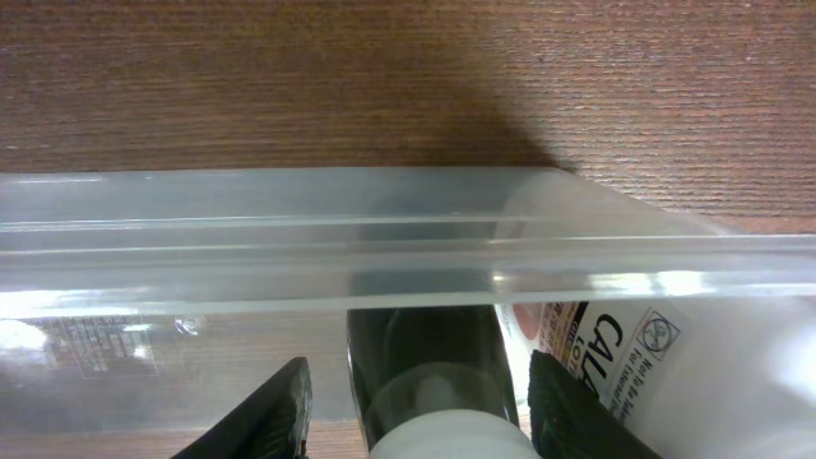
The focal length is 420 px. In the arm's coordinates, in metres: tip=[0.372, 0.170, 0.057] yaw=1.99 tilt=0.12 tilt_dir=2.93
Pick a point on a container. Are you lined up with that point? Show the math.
Container: pixel (125, 375)
Where the gripper would land: (393, 263)
Offset right in the picture ≈ -0.109 m
Offset up in the picture ≈ -0.049 m
Picture right, in the arm's axes = (cos(yaw), sin(yaw)) = (cos(1.99), sin(1.99)) = (-0.407, 0.913)
Picture up, in the arm's axes = (-sin(yaw), cos(yaw)) = (-0.913, -0.407)
Move = offset right × picture right + offset up × picture up = -0.109 × (-0.407, 0.913) + (-0.049) × (-0.913, -0.407) = (0.089, -0.080) m
New position = tip + move = (0.372, 0.170) + (0.089, -0.080) = (0.461, 0.090) m
Distance to move = √(0.089² + (-0.080)²) = 0.120 m
Lined up (within 0.02 m)? 0.120 ≥ 0.02, so no
